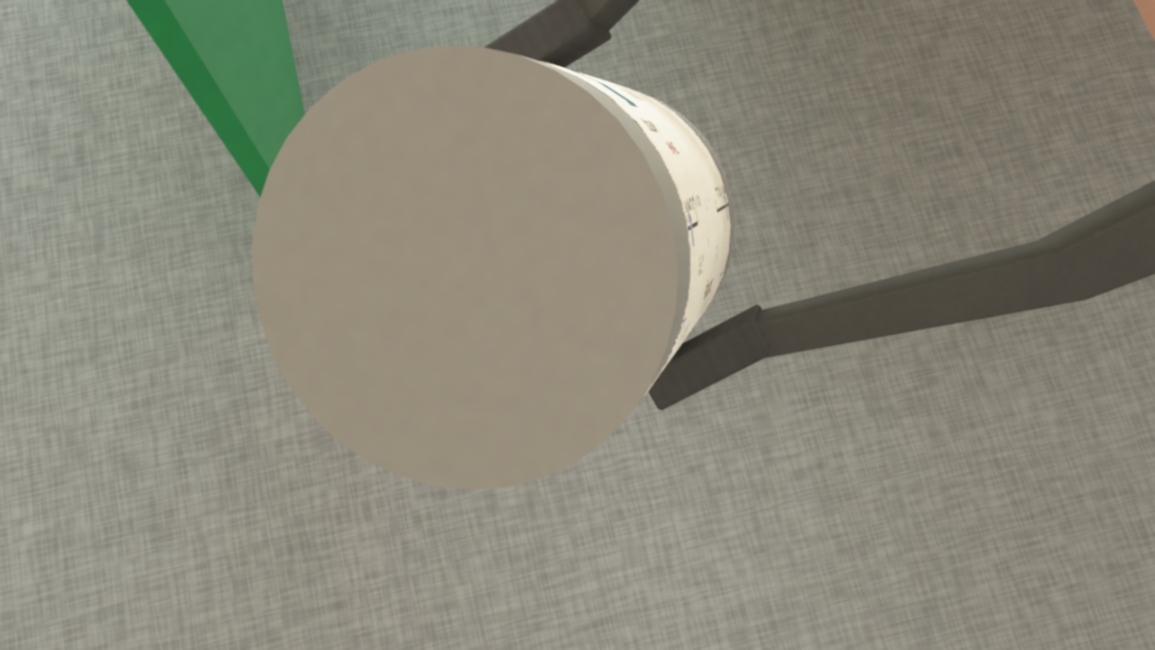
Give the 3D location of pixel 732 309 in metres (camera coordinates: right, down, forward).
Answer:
(0.156, -0.016, 1.105)

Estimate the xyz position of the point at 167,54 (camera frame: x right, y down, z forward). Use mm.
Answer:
(-262, -173, 699)

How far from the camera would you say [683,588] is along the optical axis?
40.32 inches

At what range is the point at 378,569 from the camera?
3.376ft

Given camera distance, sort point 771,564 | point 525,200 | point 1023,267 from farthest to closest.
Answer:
point 771,564 → point 1023,267 → point 525,200

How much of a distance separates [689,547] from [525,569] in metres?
0.156

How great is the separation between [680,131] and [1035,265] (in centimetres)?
6.7

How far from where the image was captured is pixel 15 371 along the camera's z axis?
1086 millimetres

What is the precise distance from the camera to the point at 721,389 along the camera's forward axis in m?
1.080

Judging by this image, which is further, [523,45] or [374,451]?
[523,45]

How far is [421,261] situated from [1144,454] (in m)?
1.082

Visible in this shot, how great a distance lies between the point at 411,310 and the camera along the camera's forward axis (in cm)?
15.4

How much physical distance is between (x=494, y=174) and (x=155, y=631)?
992 mm

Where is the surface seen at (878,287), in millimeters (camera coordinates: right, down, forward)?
(57, -7, 209)

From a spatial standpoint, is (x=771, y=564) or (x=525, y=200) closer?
(x=525, y=200)

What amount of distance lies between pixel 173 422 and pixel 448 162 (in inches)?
39.48

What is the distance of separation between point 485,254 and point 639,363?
26mm

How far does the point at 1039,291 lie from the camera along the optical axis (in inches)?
7.60

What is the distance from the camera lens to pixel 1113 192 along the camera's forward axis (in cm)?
114.3

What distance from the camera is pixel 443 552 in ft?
3.391

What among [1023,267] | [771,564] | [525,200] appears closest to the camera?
[525,200]

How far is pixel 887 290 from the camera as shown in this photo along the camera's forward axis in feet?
0.663

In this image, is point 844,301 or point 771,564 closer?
point 844,301
